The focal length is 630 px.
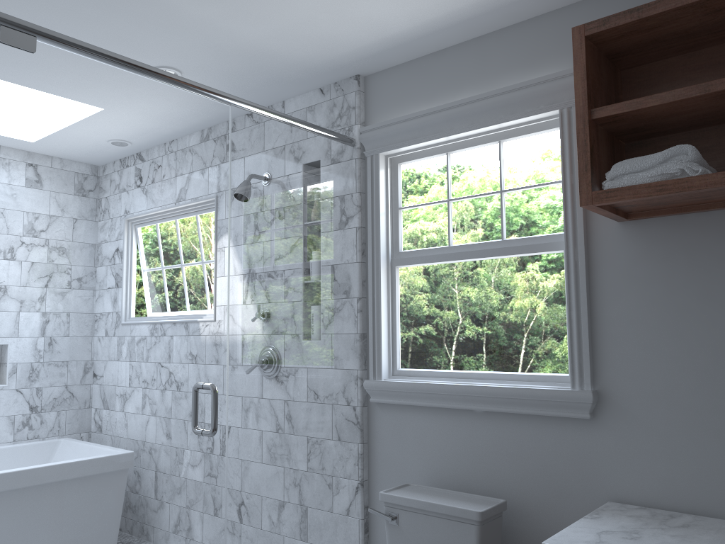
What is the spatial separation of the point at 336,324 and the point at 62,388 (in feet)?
8.05

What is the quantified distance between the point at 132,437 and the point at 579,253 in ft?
14.1

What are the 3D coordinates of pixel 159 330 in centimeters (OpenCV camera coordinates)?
(-182, 52, 562)

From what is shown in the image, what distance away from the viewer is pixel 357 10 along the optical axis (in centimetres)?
237

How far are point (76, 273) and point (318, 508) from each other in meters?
3.24

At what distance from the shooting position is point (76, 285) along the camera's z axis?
6.00 metres

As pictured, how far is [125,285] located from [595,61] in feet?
16.7

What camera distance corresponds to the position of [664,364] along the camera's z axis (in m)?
2.04

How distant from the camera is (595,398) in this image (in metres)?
2.15

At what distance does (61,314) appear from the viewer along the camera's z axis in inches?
227

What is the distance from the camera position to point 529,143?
15521 mm

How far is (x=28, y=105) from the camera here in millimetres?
6352

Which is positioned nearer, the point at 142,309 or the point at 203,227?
the point at 203,227

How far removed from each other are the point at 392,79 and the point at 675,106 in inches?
53.6

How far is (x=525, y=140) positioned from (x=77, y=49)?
48.4 feet

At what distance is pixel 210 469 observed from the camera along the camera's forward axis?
4.91 metres

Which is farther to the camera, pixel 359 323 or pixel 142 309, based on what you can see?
pixel 142 309

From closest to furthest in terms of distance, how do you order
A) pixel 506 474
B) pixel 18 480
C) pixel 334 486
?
pixel 506 474 < pixel 18 480 < pixel 334 486

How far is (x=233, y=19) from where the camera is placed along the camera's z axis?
2430 millimetres

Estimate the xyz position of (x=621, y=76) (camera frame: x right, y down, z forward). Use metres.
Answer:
(0.90, -0.68, 2.19)

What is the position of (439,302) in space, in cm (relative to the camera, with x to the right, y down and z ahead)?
(185, 72, 1511)

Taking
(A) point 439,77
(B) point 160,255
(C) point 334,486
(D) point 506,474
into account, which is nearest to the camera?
(D) point 506,474

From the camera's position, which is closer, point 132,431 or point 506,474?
point 506,474
